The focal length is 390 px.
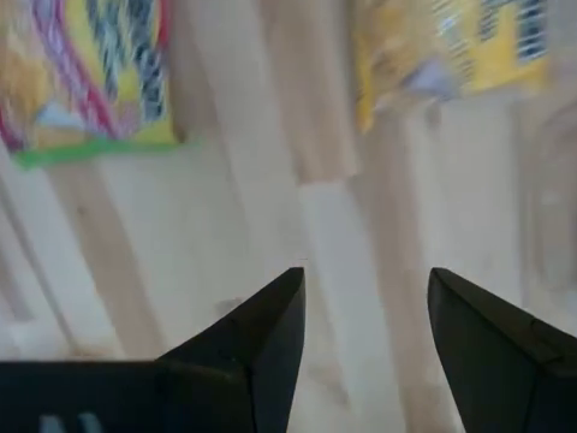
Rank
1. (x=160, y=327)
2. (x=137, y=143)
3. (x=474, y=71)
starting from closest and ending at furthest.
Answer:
(x=474, y=71) < (x=137, y=143) < (x=160, y=327)

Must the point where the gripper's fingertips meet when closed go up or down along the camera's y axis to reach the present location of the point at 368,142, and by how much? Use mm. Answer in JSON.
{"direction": "up", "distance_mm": 71}

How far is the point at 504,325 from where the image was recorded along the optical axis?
66 millimetres

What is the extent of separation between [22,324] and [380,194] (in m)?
0.316

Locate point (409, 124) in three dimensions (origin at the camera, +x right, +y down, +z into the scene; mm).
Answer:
(84, -64, 262)

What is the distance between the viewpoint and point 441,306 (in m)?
0.089

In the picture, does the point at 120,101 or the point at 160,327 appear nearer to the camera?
the point at 120,101

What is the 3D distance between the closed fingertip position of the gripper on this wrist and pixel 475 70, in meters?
0.172

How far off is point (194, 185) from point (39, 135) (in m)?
0.097

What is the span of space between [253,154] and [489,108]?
0.168 m

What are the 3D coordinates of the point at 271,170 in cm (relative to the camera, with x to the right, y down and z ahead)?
(-1.2, -3.3, 28.3)

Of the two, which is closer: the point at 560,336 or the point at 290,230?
the point at 560,336

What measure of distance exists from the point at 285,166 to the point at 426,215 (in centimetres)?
11.1

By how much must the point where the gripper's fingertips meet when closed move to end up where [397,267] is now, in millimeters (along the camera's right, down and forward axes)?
(63, 21, 190)

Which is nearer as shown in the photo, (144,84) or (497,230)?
(144,84)

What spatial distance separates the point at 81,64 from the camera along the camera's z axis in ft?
0.768

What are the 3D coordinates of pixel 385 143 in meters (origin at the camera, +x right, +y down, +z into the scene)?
(0.069, -0.051, 0.268)

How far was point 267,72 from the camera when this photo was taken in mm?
262

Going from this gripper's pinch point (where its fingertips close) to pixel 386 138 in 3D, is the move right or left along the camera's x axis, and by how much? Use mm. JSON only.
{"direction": "right", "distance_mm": 46}

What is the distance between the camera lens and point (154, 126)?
0.242 metres

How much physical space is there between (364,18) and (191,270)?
219 mm

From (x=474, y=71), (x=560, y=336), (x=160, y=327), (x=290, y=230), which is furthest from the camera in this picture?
(x=160, y=327)

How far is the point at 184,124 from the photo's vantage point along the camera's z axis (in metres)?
0.279

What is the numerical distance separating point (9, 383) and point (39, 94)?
254 millimetres

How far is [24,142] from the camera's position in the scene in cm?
26.4

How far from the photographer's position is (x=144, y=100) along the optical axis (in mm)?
237

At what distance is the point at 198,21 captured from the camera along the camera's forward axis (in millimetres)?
256
